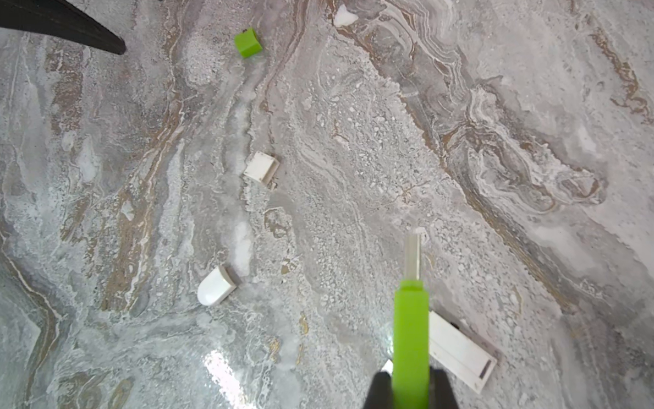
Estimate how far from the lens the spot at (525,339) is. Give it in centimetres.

17.9

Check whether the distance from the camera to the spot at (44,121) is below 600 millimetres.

yep

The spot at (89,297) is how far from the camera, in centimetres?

28.2

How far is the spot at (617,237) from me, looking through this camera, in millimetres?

175

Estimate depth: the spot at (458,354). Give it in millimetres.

183

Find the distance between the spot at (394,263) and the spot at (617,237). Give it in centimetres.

12.6

